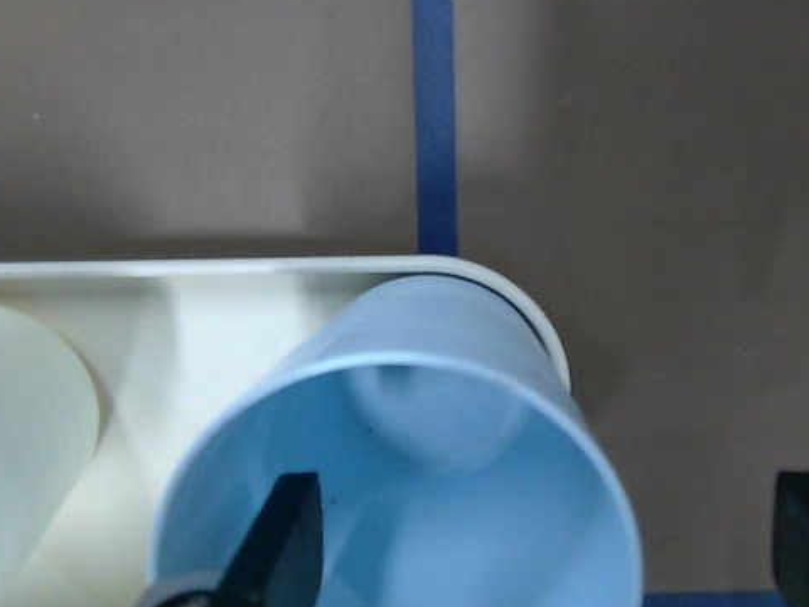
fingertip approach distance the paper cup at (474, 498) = 3.2 centimetres
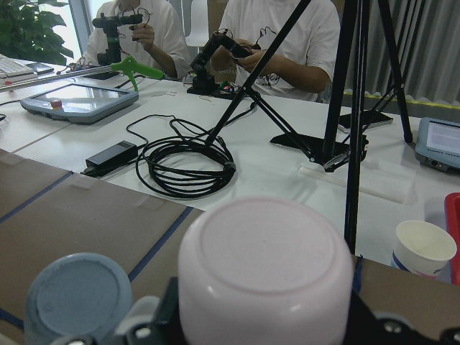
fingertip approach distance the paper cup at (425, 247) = 25.5 centimetres
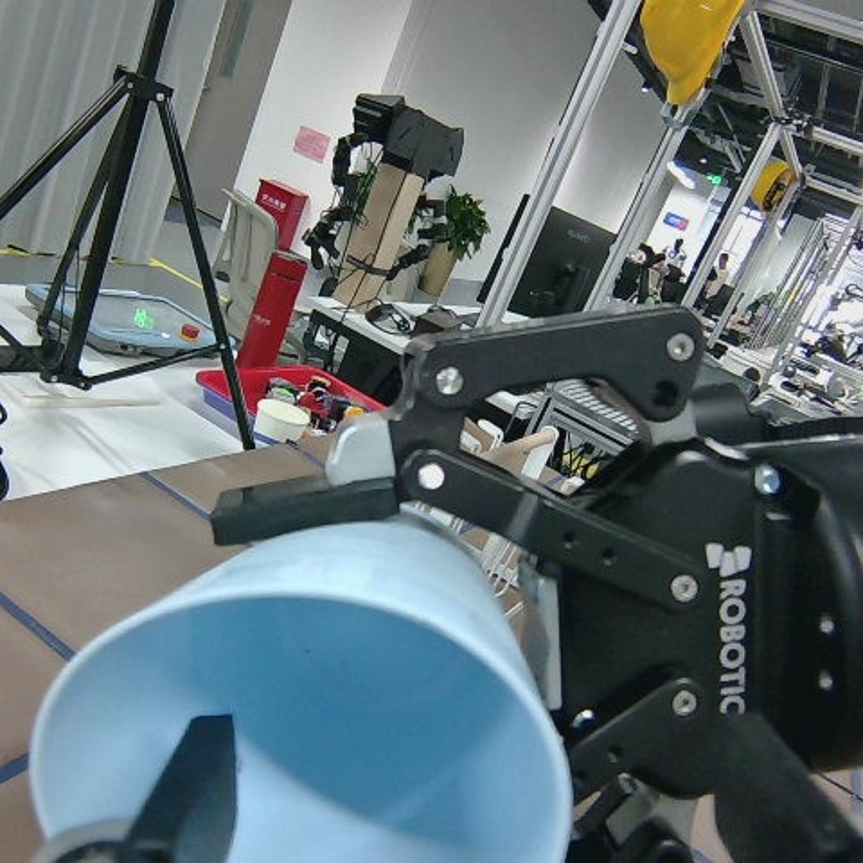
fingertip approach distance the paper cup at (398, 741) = 1.8 centimetres
